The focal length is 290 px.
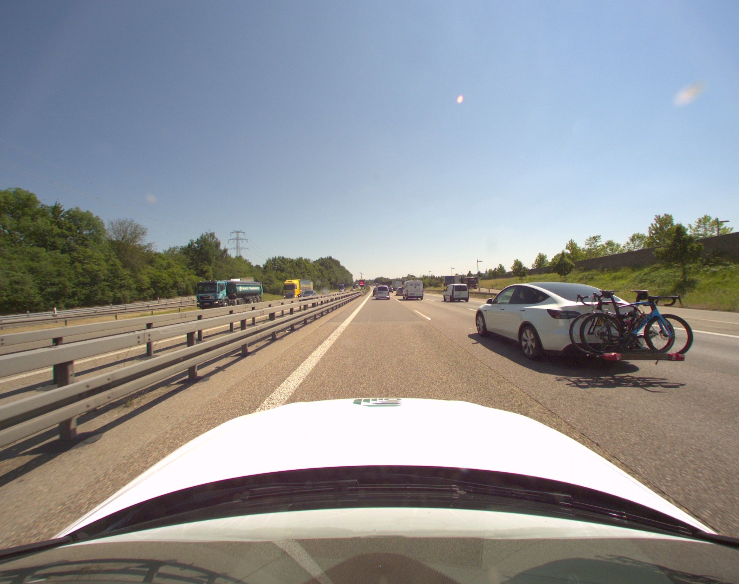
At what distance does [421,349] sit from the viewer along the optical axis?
7.32 metres

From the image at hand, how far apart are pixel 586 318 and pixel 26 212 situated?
57039mm

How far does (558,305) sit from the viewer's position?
214 inches

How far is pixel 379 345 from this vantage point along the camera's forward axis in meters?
7.94

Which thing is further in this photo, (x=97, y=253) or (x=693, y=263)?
(x=97, y=253)

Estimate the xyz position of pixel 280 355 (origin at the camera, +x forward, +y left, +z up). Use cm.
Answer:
(695, 205, -145)

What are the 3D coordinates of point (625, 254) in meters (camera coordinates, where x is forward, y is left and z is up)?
(37.63, -33.20, 4.78)

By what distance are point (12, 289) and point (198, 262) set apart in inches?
2012

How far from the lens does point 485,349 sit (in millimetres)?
7079

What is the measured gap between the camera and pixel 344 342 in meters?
8.47

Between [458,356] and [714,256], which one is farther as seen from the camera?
[714,256]

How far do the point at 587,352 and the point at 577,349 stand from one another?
0.15m

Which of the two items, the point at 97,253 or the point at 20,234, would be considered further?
the point at 97,253

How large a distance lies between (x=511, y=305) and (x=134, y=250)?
205ft

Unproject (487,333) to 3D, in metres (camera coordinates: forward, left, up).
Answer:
(8.25, -3.34, -1.16)

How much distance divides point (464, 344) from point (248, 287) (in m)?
33.8

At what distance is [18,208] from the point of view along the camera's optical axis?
122 feet

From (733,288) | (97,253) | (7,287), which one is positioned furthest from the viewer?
(97,253)

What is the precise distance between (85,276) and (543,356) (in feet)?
175

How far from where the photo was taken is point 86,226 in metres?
42.8

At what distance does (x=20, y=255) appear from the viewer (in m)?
34.6

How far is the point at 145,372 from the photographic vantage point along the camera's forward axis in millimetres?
3746

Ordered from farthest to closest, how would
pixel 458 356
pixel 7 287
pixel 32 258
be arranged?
pixel 32 258 > pixel 7 287 > pixel 458 356
